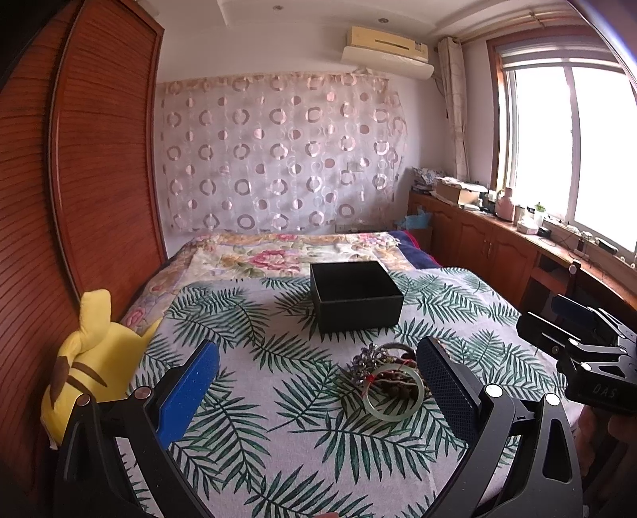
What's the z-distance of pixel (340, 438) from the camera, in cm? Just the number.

21

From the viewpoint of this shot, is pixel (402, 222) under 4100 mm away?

Yes.

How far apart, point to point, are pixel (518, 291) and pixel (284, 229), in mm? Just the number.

1960

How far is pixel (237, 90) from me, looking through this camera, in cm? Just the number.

160

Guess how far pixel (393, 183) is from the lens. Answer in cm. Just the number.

217

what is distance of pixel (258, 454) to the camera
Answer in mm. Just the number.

186

